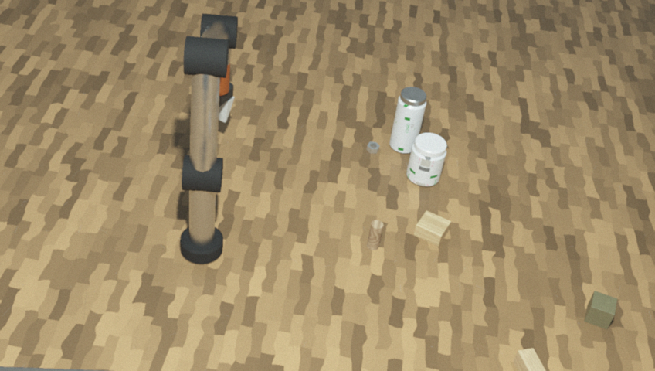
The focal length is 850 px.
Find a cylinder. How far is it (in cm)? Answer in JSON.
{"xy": [375, 235], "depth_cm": 168.8}
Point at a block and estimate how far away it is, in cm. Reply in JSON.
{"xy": [432, 228], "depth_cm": 173.9}
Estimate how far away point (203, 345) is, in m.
1.497
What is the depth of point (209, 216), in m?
1.580
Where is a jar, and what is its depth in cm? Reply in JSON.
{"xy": [426, 159], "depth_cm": 182.4}
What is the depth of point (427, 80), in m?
2.191
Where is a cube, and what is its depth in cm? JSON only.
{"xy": [600, 310], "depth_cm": 160.5}
